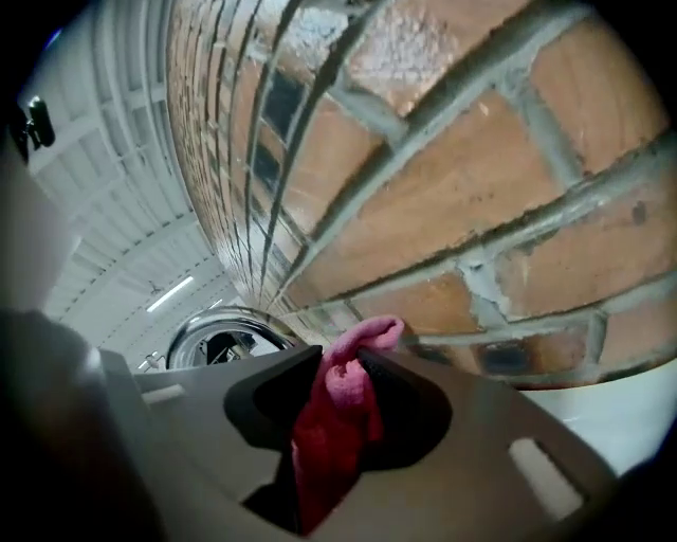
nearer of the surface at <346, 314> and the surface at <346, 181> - the surface at <346, 181>
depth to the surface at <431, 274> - 8.6cm
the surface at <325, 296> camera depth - 20.0cm
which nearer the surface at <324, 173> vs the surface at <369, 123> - the surface at <369, 123>
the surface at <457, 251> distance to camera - 6.9cm
